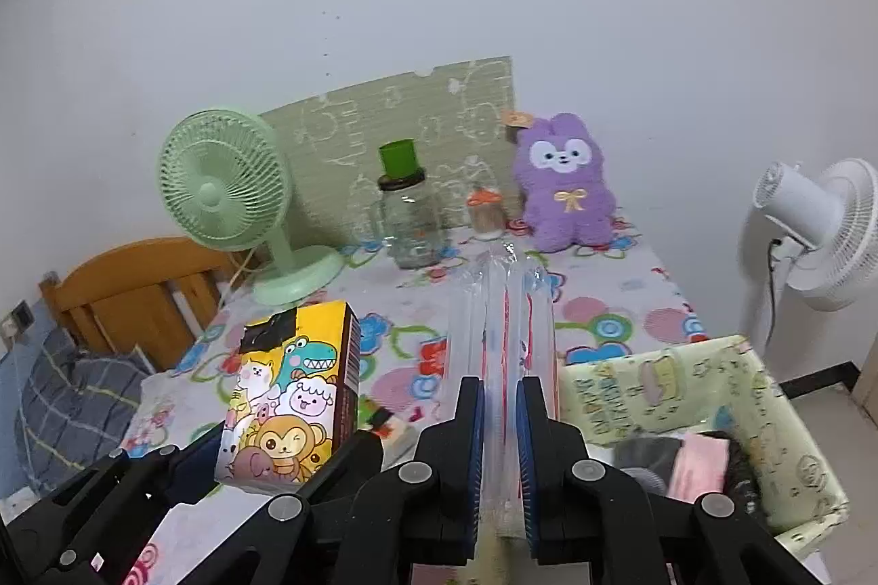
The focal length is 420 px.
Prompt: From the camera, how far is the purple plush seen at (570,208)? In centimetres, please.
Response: Roughly 58.6cm from the viewpoint.

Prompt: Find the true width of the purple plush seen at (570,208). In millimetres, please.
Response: About 121mm, judging by the image.

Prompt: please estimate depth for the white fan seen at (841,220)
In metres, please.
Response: Looks like 0.525m.

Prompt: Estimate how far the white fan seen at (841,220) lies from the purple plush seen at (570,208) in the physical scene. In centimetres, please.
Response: Best guess: 48.4cm.

